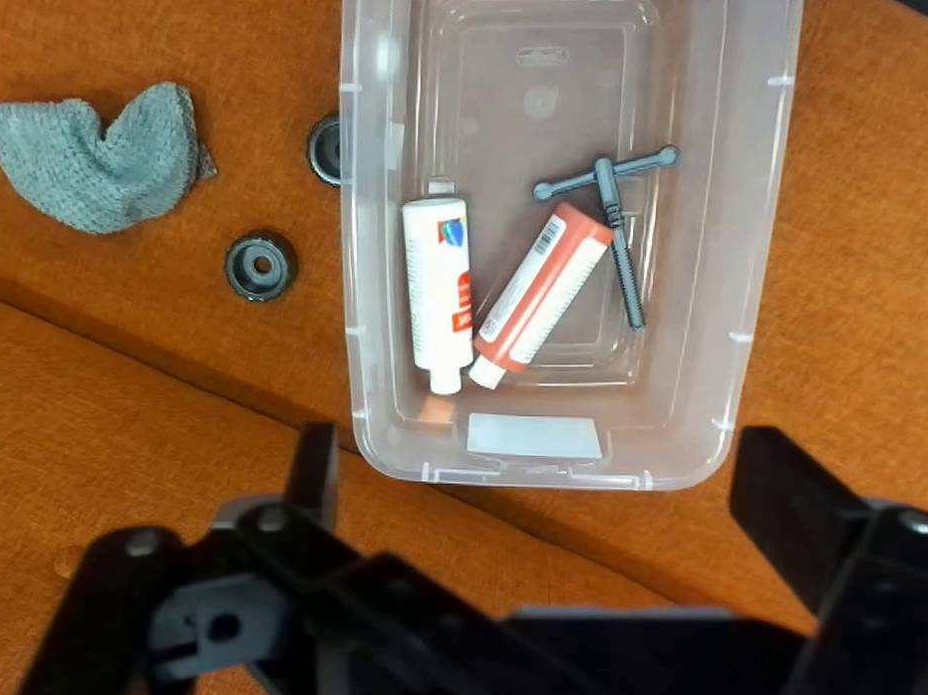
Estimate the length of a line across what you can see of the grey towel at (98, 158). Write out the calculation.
Actual size: about 9.7 cm
Endpoints: (92, 108), (107, 232)
Size in pixels = sqrt((107 - 92)^2 + (232 - 108)^2) = 125 px
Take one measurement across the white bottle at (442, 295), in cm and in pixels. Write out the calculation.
Actual size: about 5.1 cm
Endpoints: (410, 298), (470, 294)
Size in pixels = sqrt((470 - 410)^2 + (298 - 294)^2) = 60 px
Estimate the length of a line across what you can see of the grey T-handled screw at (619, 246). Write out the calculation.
Actual size: about 14.8 cm
Endpoints: (600, 157), (637, 330)
Size in pixels = sqrt((637 - 600)^2 + (330 - 157)^2) = 177 px
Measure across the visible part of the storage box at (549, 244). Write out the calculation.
Actual size: about 28.5 cm
Endpoints: (342, 244), (768, 244)
Size in pixels = 768 - 342 = 426 px
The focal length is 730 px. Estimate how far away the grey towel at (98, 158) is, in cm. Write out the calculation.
Depth = focal length * actual size / size in pixels = 730 * 9.7 / 125 = 56.6 cm
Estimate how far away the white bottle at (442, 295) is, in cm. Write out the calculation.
Depth = focal length * actual size / size in pixels = 730 * 5.1 / 60 = 62.0 cm
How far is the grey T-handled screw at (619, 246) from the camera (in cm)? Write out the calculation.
Depth = focal length * actual size / size in pixels = 730 * 14.8 / 177 = 61.0 cm
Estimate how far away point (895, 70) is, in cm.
57.8
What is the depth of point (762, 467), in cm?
14.7
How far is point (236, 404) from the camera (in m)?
0.705
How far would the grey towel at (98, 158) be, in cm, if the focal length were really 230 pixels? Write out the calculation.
Depth = focal length * actual size / size in pixels = 230 * 9.7 / 125 = 17.8 cm
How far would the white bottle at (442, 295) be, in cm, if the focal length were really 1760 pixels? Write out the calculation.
Depth = focal length * actual size / size in pixels = 1760 * 5.1 / 60 = 149.6 cm
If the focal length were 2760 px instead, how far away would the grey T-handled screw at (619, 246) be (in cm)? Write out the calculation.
Depth = focal length * actual size / size in pixels = 2760 * 14.8 / 177 = 230.8 cm
